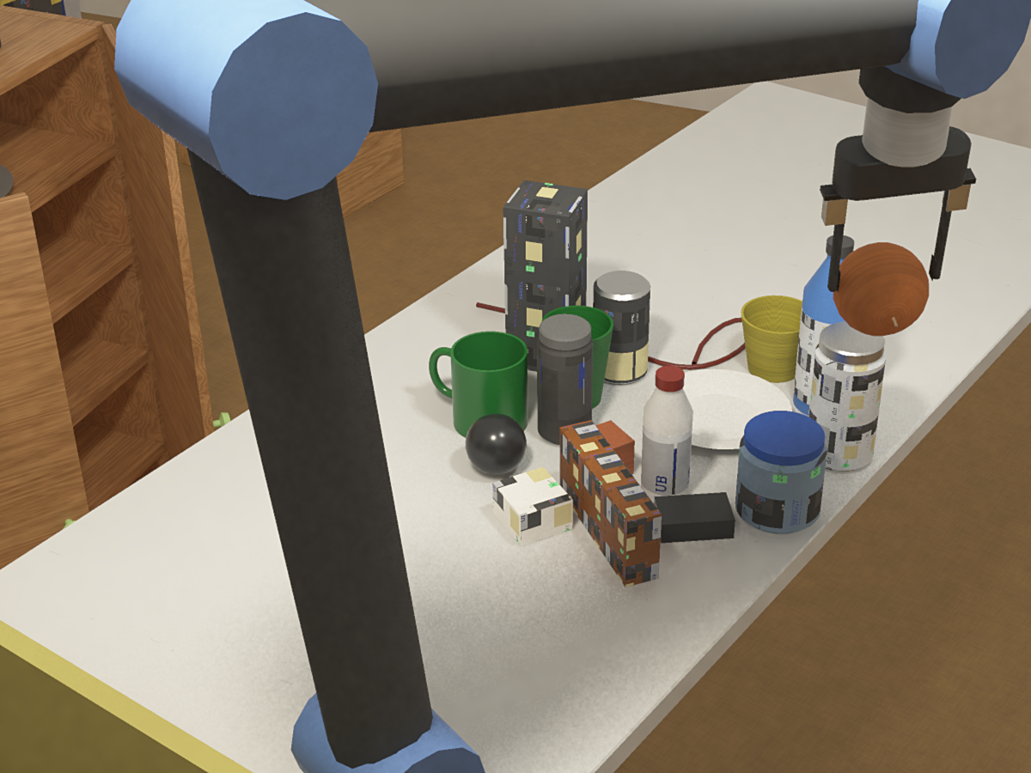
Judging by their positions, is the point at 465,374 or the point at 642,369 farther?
the point at 642,369

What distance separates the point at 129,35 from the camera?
0.96 meters

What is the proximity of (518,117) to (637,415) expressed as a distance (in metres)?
2.62

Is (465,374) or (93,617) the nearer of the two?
(93,617)

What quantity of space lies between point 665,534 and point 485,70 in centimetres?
78.6

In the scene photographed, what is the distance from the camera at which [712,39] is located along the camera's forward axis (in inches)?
43.21

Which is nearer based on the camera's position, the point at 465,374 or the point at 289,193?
the point at 289,193

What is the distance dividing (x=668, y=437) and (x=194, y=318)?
2.659ft

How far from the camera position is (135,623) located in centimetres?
160.5

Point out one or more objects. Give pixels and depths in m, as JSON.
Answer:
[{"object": "box", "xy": [532, 506], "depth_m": 1.687}, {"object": "jar", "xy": [564, 374], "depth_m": 1.788}]

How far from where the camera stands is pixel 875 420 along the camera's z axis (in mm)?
1774

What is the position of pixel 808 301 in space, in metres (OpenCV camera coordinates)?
(0.323, -0.094, 1.820)

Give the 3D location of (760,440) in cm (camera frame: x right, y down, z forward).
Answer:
(24.8, 5.4, 167.3)

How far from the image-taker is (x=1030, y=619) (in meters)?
2.70

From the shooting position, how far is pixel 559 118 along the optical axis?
439.1 cm

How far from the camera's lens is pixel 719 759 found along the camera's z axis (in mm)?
2448

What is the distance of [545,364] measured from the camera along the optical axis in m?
1.79

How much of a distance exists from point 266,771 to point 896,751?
1302mm
